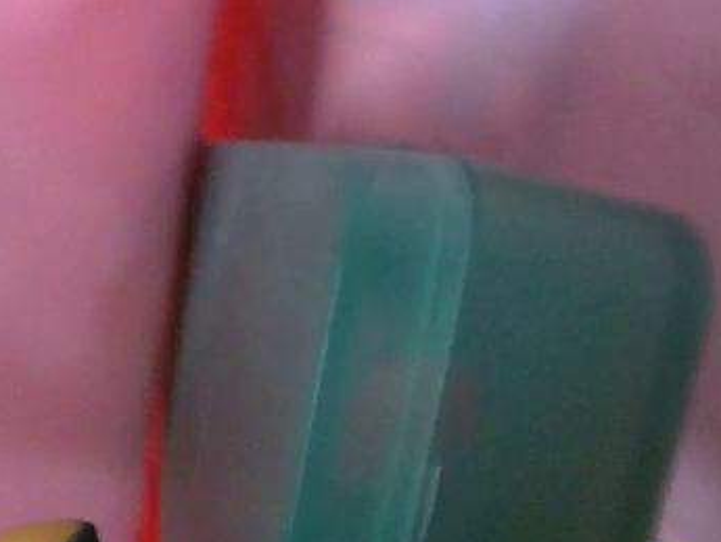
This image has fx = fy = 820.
- depth from camera for point column 258, row 231
- 8.3 centimetres.
- Point column 358, row 327 is less than 10 centimetres from camera, true? Reply YES or NO.
- YES.
- the depth at point column 310, row 367?
- 6.1 centimetres.
- Depth to point column 419, row 252, please.
- 5.5 centimetres.
- How distant is point column 337, row 375 from point column 258, row 231?
- 2.9 centimetres.
- Please report the distance between the lens and point column 249, row 478.
- 7.4 centimetres.
- Estimate how far from the lens point column 337, row 375 is.
- 5.8 centimetres.
- camera to point column 425, row 344 distance pls
- 5.4 centimetres.
